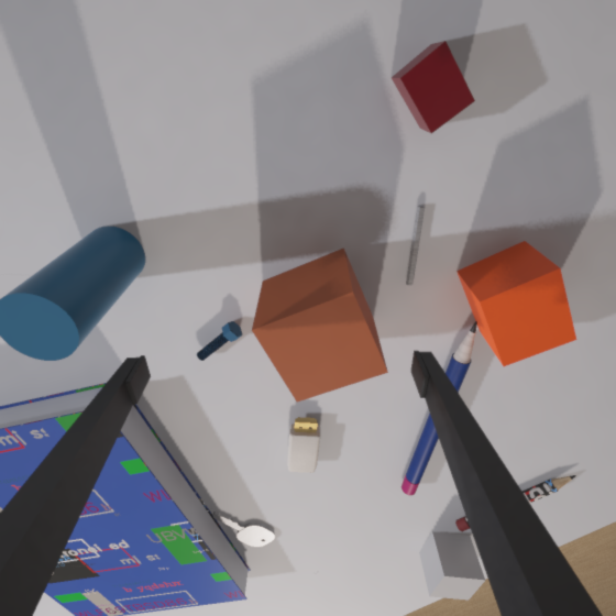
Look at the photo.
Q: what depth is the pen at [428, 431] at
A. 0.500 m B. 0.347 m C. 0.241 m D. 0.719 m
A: C
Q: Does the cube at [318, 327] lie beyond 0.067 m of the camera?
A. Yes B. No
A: A
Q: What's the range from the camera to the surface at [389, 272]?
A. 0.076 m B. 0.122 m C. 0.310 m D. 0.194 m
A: D
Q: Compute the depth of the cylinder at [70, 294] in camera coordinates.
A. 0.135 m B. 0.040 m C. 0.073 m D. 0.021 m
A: A
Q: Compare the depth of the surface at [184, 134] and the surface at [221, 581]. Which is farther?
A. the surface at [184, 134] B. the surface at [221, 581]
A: B
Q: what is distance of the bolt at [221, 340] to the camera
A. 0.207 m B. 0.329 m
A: A
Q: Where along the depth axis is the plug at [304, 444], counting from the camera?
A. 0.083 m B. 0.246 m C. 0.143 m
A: B
